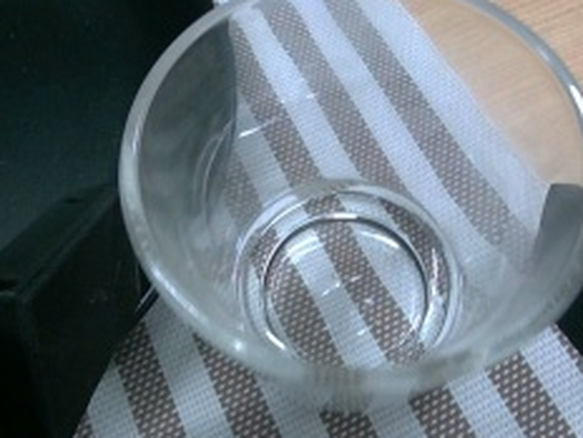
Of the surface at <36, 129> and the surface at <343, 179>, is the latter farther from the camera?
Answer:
no
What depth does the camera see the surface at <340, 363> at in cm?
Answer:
~14.5 cm
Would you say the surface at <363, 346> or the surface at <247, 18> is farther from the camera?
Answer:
the surface at <363, 346>
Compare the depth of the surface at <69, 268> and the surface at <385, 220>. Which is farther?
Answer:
the surface at <385, 220>
